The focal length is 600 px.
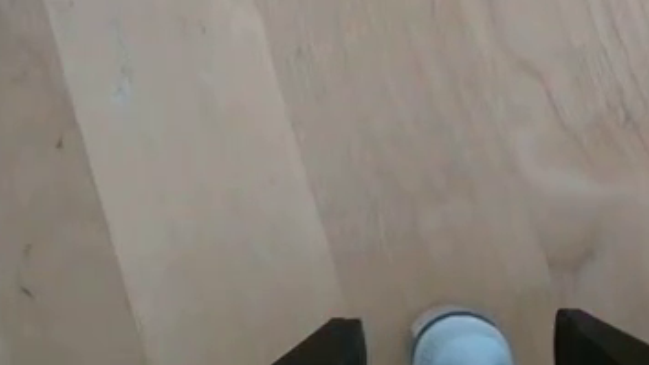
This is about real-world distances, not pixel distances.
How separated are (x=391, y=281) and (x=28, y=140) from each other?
0.085m

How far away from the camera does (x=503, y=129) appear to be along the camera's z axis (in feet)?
0.423

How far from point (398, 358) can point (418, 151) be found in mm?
45

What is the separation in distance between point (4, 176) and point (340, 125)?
0.242ft

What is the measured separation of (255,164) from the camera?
0.134m

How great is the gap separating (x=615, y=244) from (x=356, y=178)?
58 mm

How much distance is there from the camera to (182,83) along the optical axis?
0.455 ft

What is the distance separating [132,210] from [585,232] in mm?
99

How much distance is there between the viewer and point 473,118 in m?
0.130

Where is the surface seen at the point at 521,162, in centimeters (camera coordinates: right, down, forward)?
(4.3, -0.4, 12.7)

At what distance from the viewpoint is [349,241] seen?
129 mm

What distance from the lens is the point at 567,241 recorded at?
123 mm

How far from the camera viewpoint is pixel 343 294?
0.128m

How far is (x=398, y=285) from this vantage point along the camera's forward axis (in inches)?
4.99

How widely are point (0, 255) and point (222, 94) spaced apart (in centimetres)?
5.9

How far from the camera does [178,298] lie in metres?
0.132

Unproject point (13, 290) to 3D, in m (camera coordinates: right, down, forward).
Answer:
(-0.066, 0.024, 0.136)

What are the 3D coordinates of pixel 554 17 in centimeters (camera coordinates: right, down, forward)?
(5.2, -3.7, 13.1)
